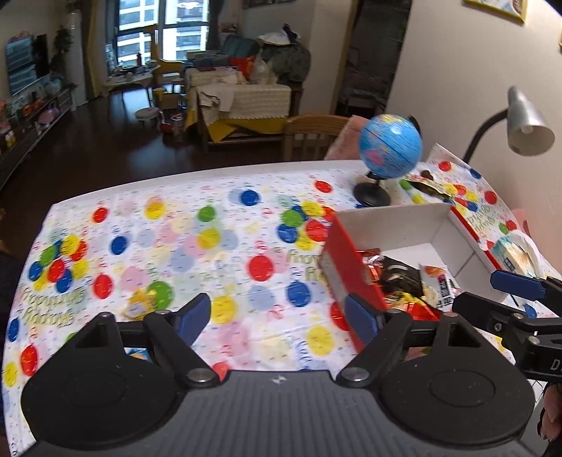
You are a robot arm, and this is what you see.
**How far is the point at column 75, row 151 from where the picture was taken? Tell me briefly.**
Close to 2007 mm.

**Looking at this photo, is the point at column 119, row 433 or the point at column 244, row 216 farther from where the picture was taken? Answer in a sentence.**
It's the point at column 244, row 216.

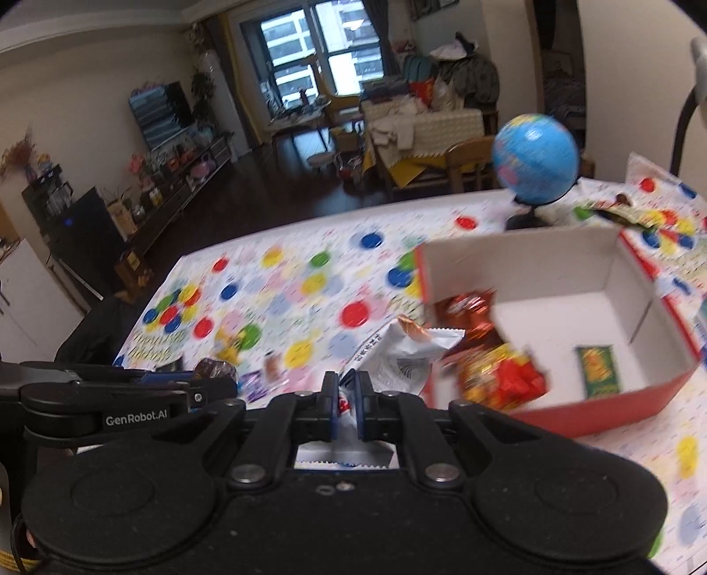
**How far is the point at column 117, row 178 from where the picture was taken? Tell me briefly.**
Close to 2380 mm.

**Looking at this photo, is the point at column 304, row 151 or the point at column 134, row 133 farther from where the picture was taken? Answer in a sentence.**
It's the point at column 304, row 151.

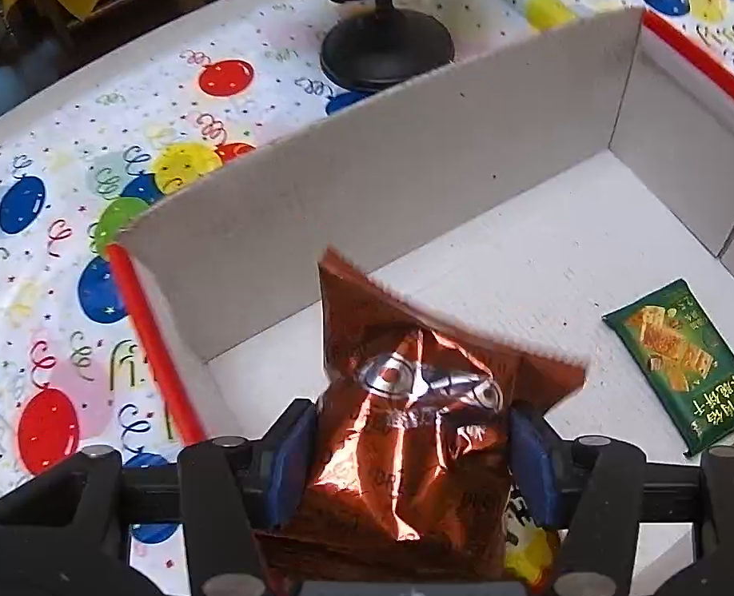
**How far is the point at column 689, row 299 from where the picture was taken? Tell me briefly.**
Close to 279 mm.

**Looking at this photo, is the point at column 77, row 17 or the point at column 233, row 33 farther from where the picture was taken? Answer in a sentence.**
It's the point at column 77, row 17.

